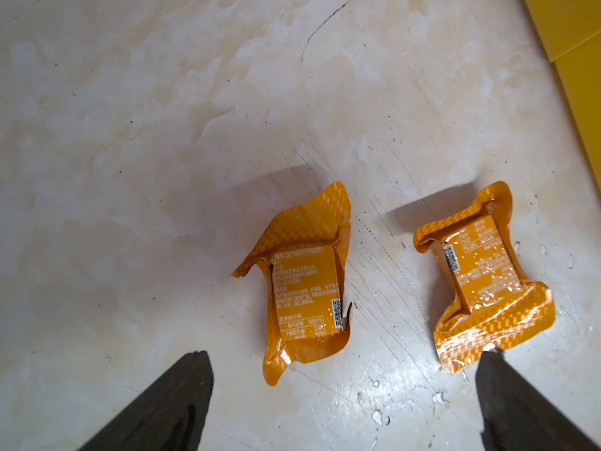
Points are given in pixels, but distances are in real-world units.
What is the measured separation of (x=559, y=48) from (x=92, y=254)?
26.9 centimetres

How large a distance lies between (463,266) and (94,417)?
202 mm

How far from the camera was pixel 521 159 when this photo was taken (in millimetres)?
164

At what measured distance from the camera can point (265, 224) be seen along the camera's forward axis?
17.1 centimetres

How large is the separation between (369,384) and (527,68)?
193 mm

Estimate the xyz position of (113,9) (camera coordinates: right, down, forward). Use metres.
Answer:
(-0.098, -0.108, 0.168)

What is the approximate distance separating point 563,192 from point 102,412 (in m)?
0.277

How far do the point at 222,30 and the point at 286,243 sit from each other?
0.114 metres

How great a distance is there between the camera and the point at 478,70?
6.35 inches

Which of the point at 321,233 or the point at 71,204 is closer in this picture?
the point at 321,233

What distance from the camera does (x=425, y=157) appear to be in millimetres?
165

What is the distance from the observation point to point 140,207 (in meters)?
0.174

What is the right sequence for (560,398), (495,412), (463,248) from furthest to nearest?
(560,398)
(463,248)
(495,412)

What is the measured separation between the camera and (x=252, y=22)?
0.165 metres

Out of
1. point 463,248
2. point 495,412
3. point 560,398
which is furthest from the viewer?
point 560,398

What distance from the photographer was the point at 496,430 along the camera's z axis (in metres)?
0.083

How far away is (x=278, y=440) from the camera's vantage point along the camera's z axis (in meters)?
0.178

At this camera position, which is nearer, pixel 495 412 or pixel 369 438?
pixel 495 412

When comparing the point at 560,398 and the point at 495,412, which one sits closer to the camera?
the point at 495,412

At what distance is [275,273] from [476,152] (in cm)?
12.8

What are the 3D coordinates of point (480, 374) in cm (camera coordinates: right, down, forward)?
(5.5, 4.2, 9.2)

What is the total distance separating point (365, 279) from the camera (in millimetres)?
171

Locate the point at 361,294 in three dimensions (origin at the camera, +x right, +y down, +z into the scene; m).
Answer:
(0.035, 0.035, 0.171)
